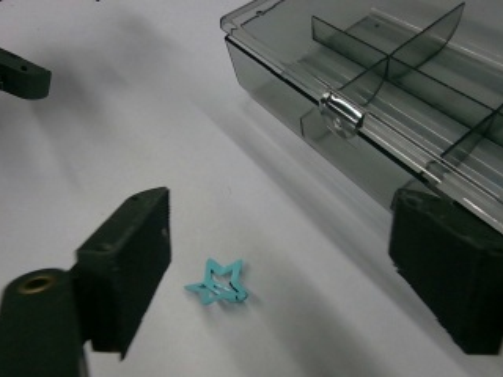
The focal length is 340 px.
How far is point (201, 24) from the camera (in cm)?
28.1
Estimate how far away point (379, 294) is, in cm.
14.3
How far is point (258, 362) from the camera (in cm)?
13.8
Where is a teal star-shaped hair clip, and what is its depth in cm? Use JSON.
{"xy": [212, 291], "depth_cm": 15.6}
